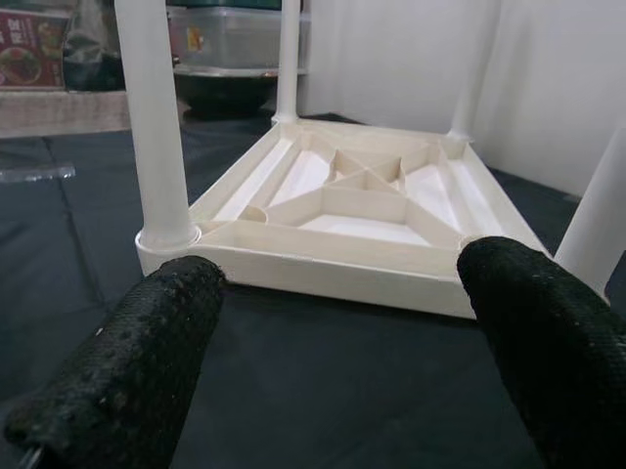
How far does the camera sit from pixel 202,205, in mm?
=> around 375 mm
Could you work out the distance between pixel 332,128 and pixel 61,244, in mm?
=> around 432 mm
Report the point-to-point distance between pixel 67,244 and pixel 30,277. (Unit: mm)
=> around 56 mm
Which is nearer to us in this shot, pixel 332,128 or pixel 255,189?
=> pixel 255,189
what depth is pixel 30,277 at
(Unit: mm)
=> around 368 mm
